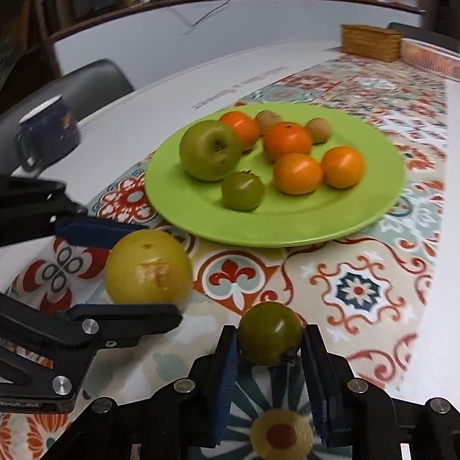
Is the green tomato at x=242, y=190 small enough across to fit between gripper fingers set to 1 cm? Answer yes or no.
no
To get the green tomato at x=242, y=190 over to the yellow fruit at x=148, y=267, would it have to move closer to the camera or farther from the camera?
closer
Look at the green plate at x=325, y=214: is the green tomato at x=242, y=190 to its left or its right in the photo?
left
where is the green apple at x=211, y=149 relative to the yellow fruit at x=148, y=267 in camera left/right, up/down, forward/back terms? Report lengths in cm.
right: 1.3 / up: 8.3 / forward: 7.0
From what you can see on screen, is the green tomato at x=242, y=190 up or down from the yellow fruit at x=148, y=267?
up
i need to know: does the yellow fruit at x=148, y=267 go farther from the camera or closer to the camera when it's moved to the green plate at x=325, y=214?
farther
